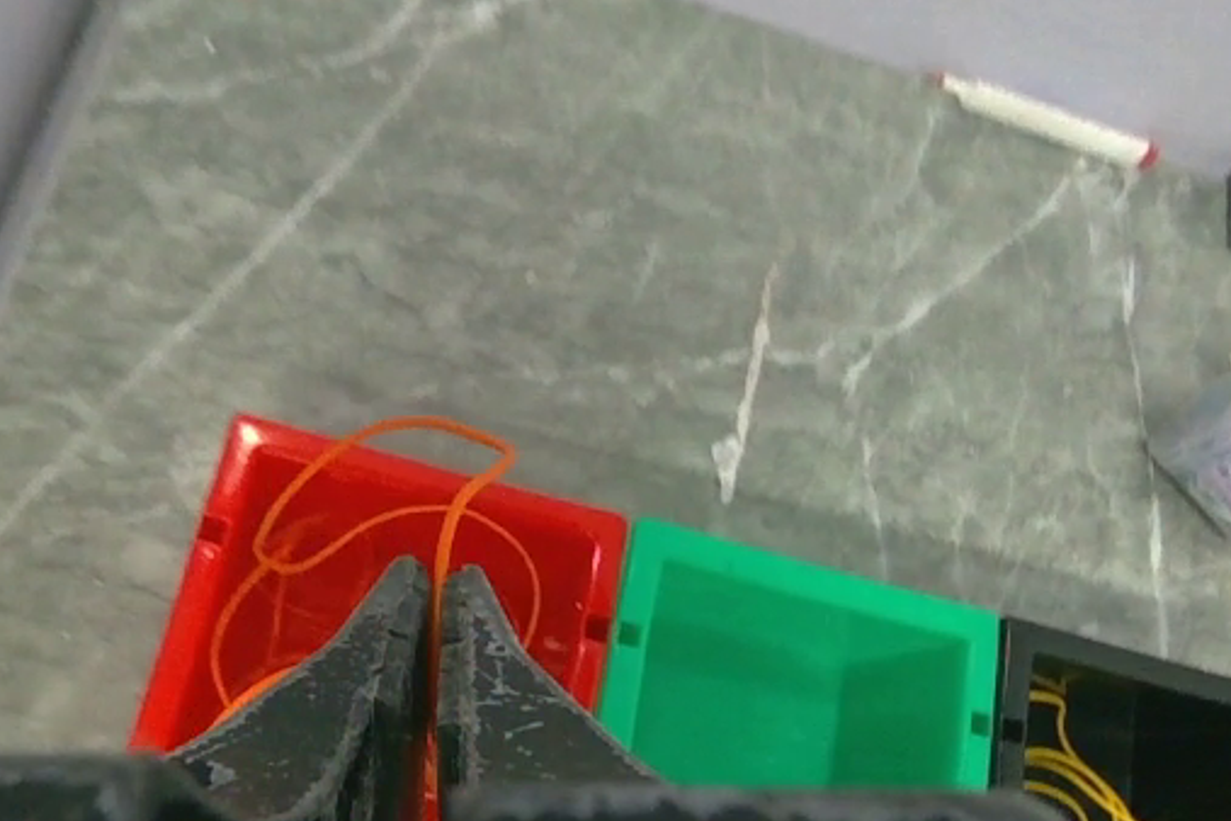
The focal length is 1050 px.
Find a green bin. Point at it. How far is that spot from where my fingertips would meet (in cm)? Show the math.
Where the fingertips would meet: pixel (439, 584), depth ≈ 14.9 cm
Green bin: pixel (804, 674), depth ≈ 38.4 cm
Ahead = object depth - fingertip depth = 38.4 - 14.9 = 23.5 cm
Right of the fingertips ≈ 12.4 cm
Down from the fingertips ≈ 6.1 cm
Straight-line distance = √(ahead² + right² + down²) = √(23.5² + 12.4² + 6.1²) = 27.3 cm
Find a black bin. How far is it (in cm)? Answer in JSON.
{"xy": [1210, 746], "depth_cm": 36.5}
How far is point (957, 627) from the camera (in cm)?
31.9
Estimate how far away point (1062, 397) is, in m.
0.44
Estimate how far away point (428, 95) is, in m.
0.43
